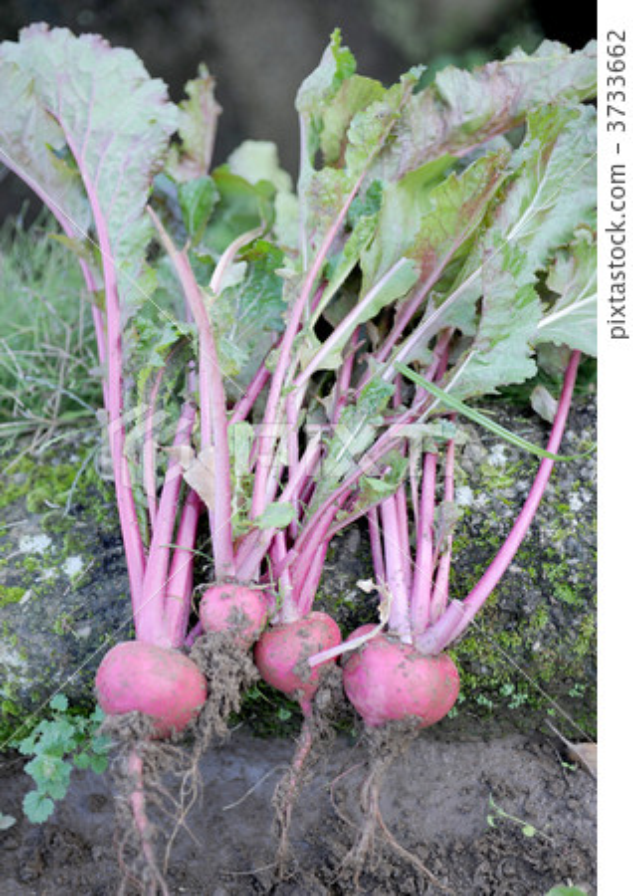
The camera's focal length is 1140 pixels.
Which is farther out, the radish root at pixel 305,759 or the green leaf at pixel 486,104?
green leaf
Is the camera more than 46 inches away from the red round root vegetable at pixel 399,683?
No
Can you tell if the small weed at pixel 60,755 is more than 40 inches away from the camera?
No
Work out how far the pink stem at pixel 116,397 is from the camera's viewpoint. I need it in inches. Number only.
27.3
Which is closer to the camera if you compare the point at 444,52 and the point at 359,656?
point at 359,656
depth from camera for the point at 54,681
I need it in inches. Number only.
26.4
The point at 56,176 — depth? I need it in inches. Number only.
29.3
